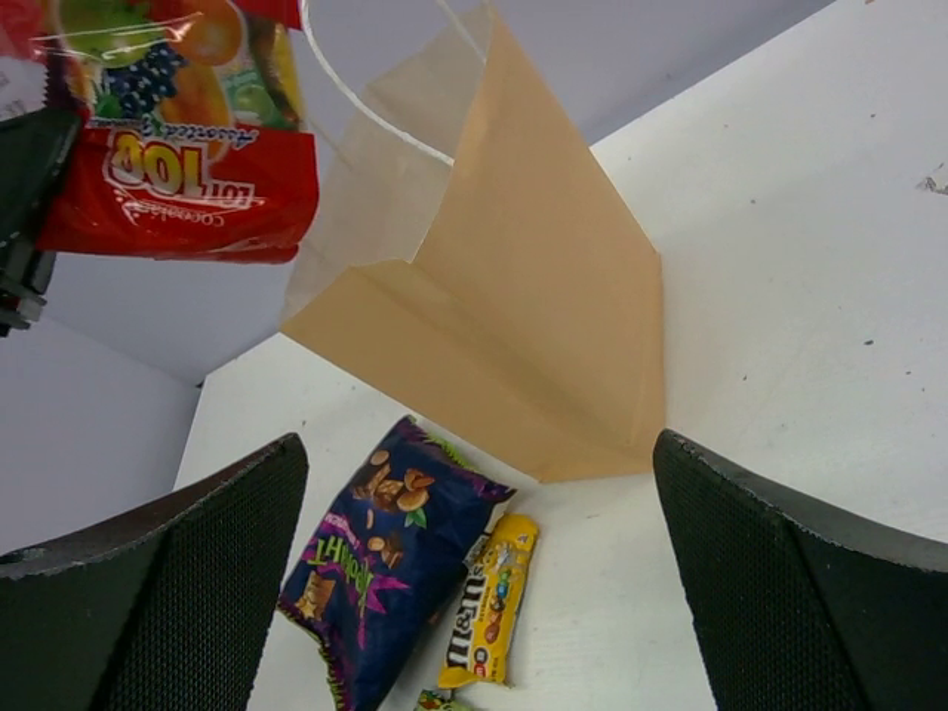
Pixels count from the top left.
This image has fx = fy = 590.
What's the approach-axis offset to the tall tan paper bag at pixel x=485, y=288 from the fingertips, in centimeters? about 13.1 centimeters
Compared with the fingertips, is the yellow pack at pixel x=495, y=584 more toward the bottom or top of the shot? bottom
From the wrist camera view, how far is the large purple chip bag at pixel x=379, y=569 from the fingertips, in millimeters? about 351 millimeters
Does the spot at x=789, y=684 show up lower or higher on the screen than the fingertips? lower
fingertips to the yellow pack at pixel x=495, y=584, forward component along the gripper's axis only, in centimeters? about 7.6 centimeters
